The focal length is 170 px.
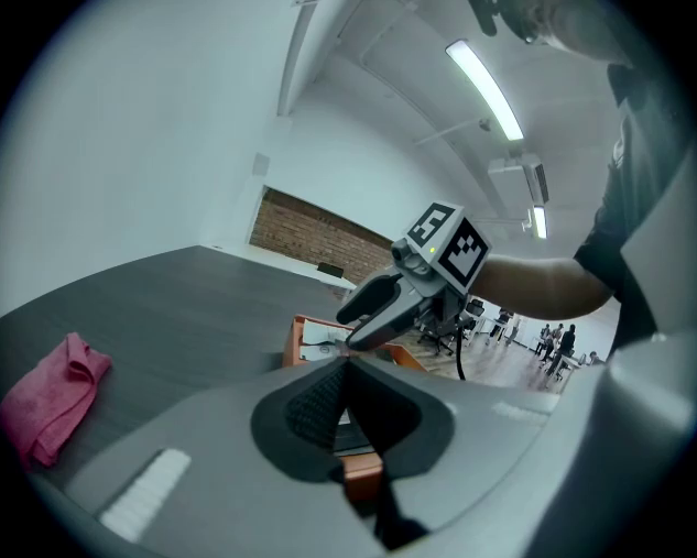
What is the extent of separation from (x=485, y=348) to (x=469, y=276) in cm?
483.2

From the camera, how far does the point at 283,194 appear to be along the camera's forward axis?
1.605 metres

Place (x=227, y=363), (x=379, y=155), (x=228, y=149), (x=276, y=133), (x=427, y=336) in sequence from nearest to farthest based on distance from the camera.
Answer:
(x=227, y=363), (x=228, y=149), (x=276, y=133), (x=379, y=155), (x=427, y=336)

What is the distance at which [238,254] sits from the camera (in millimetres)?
887

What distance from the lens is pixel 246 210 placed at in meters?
1.331

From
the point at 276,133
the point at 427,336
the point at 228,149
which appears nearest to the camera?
the point at 228,149

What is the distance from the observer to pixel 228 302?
1.226 ft

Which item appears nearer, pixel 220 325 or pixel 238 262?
pixel 220 325

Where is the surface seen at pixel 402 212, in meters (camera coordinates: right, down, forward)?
(0.743, -0.911, 2.145)

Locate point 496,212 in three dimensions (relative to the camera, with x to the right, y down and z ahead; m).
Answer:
(3.047, -1.361, 2.651)

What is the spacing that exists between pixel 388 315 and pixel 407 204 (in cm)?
239.9

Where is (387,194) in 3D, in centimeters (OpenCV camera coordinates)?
(49.6, -108.9, 197.3)

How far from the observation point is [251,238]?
62.41 inches

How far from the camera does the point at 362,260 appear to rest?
2215 millimetres

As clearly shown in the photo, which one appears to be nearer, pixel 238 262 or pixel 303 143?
pixel 238 262

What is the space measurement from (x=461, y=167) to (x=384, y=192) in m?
1.489

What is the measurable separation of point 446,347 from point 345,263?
2.162 meters

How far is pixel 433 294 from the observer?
152 mm

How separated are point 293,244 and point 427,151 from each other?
2.439 metres

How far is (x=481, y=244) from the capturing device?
0.457ft

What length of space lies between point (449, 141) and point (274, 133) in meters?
2.205

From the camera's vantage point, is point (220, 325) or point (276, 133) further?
point (276, 133)

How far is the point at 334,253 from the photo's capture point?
6.651 ft
